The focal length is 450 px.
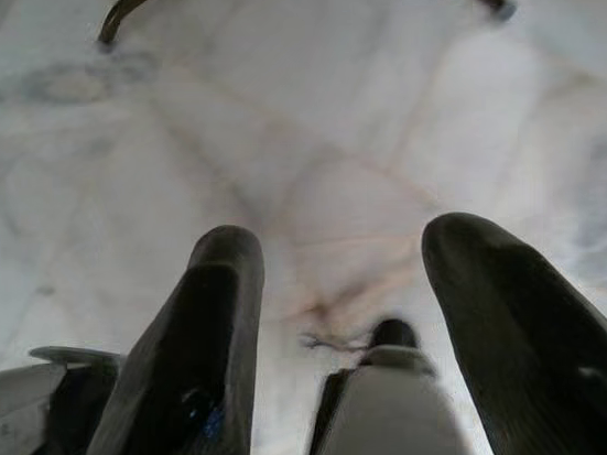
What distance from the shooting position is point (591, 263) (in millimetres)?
587

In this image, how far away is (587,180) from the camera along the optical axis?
1.956 ft

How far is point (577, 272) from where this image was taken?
59.0cm

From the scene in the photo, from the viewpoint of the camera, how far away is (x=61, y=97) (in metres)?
0.796

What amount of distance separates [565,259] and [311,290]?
0.346m

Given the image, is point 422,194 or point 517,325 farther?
point 422,194

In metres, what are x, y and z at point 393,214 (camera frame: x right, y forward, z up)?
(0.129, 0.637, 0.019)

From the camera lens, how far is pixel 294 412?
0.637 metres

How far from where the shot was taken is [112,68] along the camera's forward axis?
30.75 inches

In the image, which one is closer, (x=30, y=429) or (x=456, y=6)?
(x=30, y=429)

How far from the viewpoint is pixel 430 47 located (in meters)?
0.652

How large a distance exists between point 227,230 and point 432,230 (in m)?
0.046

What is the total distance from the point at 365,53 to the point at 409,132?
144 millimetres

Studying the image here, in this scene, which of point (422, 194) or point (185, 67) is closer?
point (422, 194)

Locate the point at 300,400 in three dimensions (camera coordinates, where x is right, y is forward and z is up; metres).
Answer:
(-0.005, 0.637, -0.250)

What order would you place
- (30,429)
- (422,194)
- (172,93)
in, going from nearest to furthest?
1. (30,429)
2. (422,194)
3. (172,93)

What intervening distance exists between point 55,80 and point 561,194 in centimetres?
85.6

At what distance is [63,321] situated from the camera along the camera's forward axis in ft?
2.407

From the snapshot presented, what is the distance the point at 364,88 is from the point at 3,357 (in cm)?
75.4

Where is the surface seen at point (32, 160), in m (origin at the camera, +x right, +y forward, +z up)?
(-0.497, 0.798, 0.123)

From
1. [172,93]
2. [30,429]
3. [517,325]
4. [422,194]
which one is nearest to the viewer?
[517,325]

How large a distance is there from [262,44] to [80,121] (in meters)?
0.353

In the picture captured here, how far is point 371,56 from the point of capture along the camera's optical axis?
67.2 centimetres
